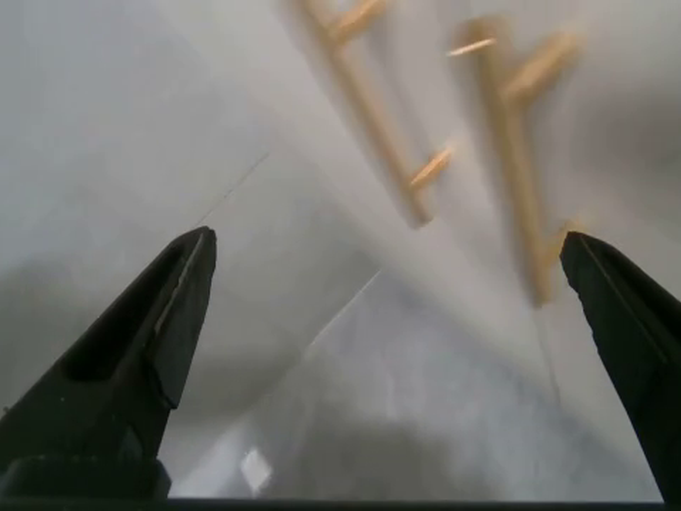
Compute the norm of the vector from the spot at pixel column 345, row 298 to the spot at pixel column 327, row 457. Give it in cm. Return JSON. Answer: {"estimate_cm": 28.9}
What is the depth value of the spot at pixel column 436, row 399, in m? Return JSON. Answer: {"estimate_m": 0.769}
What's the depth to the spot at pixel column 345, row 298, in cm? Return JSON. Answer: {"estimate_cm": 91.9}
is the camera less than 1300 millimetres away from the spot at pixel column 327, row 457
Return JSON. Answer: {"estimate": true}
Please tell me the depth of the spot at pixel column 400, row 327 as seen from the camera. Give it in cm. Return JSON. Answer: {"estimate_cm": 86.4}
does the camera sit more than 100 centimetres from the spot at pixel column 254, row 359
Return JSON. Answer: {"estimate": false}
